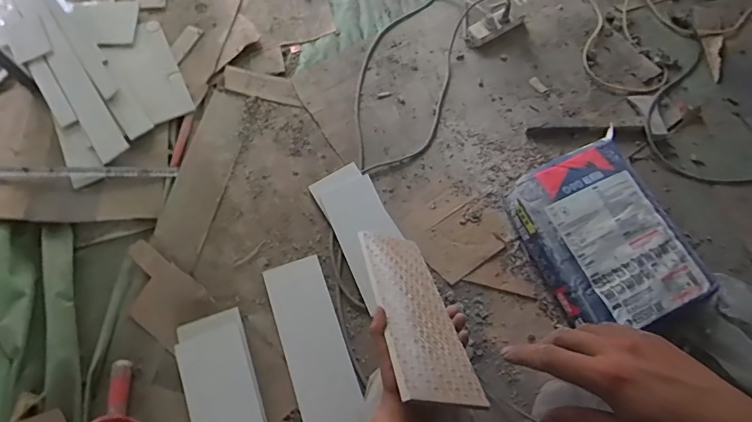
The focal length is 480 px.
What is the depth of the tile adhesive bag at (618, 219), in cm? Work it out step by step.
Edge pixels: (550, 161), (657, 319)
Actual size ≈ 41.7 cm
Size in the image = √((657 − 550)² + (319 − 161)²) = 191 px
Distance = focal length × actual size / size in the image = 480 × 41.7 / 191 = 104.8 cm
